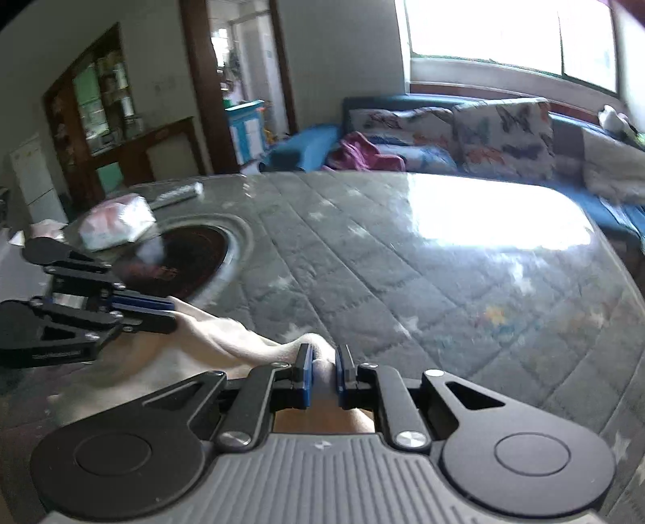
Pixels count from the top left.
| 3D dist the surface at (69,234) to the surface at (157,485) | 0.819m |
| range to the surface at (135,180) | 2.424m |
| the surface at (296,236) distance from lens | 0.360m |
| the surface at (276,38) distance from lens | 1.546m |
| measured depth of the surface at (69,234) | 0.558m |
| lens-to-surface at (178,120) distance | 2.043m |
